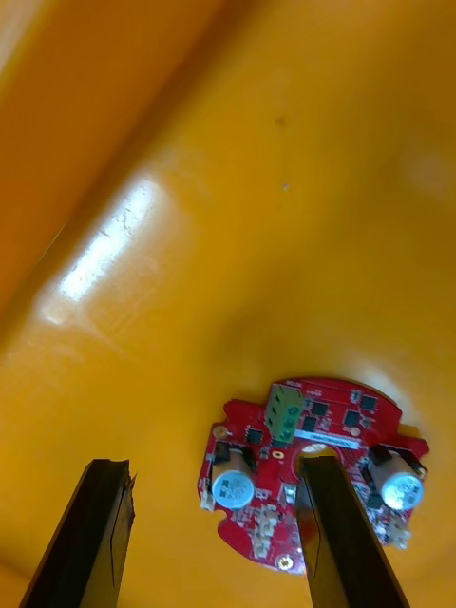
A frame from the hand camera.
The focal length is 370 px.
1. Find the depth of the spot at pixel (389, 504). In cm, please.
13.7
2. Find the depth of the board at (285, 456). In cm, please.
15.1
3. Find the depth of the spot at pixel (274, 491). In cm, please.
15.3
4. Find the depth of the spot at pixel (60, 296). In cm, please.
14.0
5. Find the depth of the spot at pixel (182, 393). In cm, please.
15.3
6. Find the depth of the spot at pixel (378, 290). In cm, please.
13.6
